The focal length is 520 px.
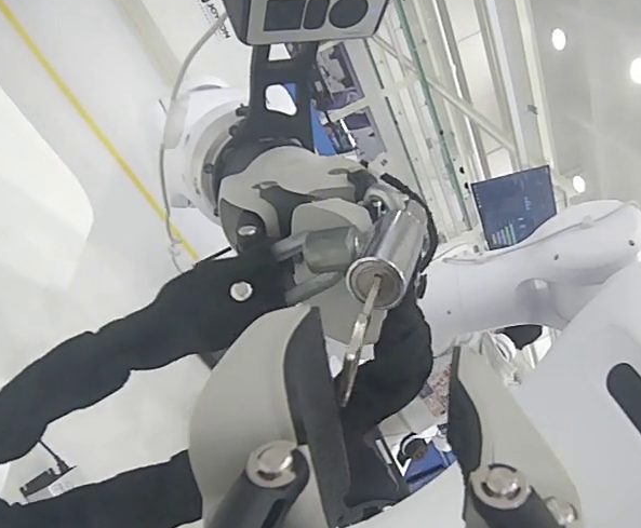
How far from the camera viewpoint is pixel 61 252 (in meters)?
0.556

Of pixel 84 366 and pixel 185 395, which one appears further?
pixel 185 395

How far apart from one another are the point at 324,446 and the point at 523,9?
597.1 centimetres

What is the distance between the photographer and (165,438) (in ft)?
6.321

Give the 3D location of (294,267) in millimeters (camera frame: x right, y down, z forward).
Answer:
(-10, 2, 208)

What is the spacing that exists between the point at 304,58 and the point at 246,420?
0.229 metres

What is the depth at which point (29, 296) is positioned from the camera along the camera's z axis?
474mm

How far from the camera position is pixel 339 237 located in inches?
7.69

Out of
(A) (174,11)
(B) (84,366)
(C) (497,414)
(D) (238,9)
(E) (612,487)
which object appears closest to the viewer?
(C) (497,414)

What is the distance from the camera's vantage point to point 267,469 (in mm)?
86

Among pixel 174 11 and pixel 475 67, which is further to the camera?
pixel 475 67

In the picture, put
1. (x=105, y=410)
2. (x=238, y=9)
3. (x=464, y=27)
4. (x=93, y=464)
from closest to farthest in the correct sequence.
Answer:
(x=238, y=9) → (x=93, y=464) → (x=105, y=410) → (x=464, y=27)

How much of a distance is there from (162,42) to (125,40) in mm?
396

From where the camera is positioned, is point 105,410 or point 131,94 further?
point 131,94

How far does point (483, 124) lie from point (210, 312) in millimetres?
6205

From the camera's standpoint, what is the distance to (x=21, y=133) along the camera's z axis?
604 mm

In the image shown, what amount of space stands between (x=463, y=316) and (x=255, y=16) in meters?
0.385

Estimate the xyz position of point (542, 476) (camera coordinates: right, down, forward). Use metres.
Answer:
(0.039, 0.038, 0.083)

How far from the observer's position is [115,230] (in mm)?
2599

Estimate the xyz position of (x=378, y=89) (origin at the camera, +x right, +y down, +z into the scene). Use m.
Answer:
(0.675, -1.970, 6.170)

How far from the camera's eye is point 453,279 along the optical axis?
53.4 centimetres

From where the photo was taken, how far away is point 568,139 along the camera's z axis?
561.4 cm

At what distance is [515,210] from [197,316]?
452.3 centimetres
